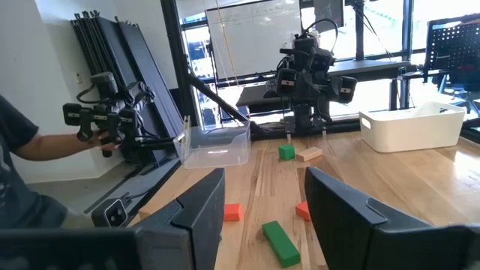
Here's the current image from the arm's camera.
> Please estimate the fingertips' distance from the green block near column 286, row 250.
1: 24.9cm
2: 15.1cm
1
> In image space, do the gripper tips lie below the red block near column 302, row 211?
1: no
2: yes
1
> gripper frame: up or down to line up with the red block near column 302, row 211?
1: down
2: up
1
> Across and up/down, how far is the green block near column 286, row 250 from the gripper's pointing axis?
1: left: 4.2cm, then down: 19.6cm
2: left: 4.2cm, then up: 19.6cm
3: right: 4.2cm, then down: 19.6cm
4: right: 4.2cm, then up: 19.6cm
3
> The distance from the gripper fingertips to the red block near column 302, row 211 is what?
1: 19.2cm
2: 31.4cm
2
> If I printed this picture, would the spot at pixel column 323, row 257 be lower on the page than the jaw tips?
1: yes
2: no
1
